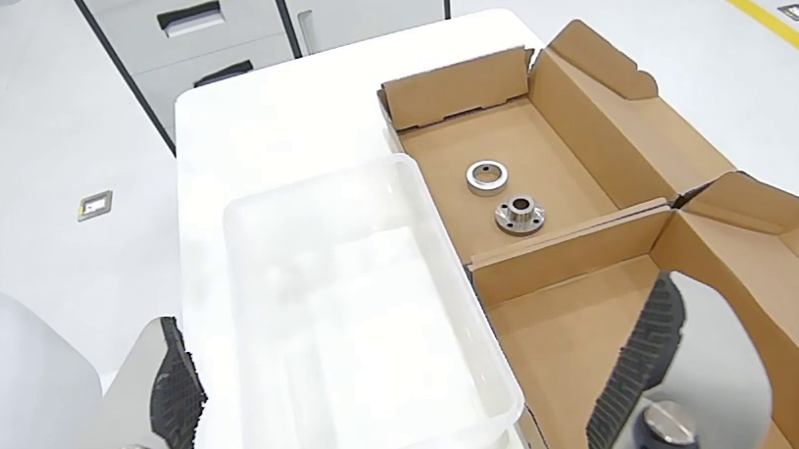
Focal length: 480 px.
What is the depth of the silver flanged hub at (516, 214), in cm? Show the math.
Real size ≈ 5.5 cm
Edge pixels: (495, 214), (544, 214)
Size in the image = 544 − 495 = 49 px
Depth = focal length × real size ÷ size in the image = 480 × 5.5 ÷ 49 = 53.9 cm
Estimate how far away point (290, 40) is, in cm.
104.7
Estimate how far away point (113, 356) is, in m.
1.237
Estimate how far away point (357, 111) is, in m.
0.686
